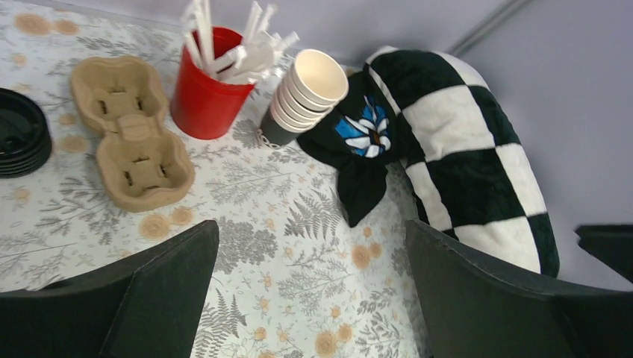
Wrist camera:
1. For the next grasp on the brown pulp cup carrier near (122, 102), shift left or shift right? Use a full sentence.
With the gripper as reference, the brown pulp cup carrier sits to the left.
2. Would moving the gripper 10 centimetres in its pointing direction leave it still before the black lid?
Yes.
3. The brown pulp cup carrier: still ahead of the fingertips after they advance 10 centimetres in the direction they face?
Yes.
